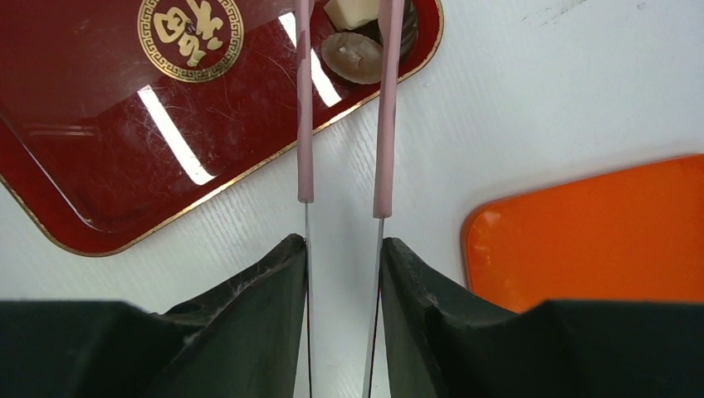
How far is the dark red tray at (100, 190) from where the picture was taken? 7.9 inches.
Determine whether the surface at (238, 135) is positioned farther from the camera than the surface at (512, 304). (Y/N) N
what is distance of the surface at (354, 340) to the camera Maybe 9.2 inches.
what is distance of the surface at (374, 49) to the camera Somewhere near 7.3 inches.
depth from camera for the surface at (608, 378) Close to 1.2 inches.
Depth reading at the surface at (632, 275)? Its depth is about 9.6 inches.
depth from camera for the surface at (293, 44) Estimated at 7.8 inches.
